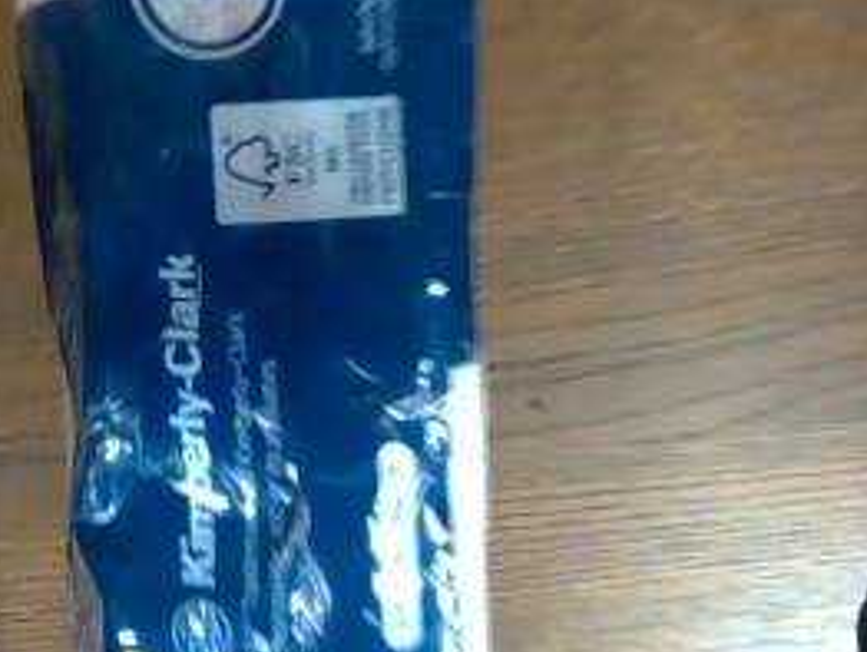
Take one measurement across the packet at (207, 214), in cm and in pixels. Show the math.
Real size ≈ 5.0 cm
Endpoints: (40, 220), (466, 206)
Size in the image = √((466 − 40)² + (220 − 206)²) = 426 px
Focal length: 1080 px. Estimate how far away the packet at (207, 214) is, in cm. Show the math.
Depth = focal length × real size ÷ size in the image = 1080 × 5.0 ÷ 426 = 12.7 cm
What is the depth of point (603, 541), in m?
0.214
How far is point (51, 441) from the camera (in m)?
0.197
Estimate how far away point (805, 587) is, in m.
0.221
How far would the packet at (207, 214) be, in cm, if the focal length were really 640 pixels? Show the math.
Depth = focal length × real size ÷ size in the image = 640 × 5.0 ÷ 426 = 7.5 cm
